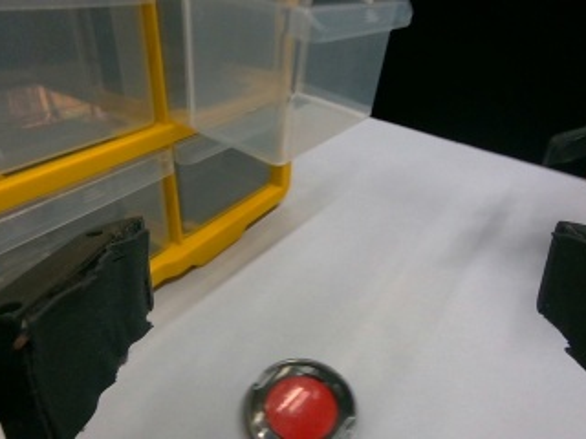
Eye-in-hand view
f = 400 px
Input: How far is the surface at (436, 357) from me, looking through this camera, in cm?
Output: 26.4
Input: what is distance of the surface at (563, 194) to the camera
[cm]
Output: 46.3
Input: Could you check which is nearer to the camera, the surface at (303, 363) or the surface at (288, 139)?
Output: surface at (288, 139)
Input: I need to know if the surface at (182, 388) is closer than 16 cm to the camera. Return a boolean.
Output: False
